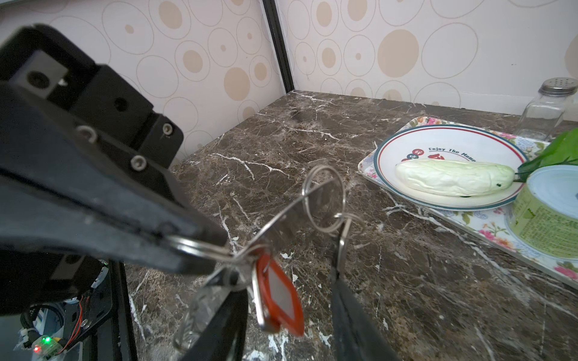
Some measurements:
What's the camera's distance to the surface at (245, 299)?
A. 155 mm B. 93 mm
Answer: B
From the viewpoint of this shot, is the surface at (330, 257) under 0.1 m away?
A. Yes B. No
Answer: B
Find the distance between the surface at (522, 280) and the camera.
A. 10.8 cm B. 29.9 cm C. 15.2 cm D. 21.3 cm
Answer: D
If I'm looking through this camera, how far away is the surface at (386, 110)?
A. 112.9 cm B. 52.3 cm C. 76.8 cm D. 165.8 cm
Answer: B
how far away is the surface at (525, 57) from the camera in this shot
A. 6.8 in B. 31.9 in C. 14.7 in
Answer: C
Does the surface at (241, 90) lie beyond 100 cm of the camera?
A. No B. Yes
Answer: A
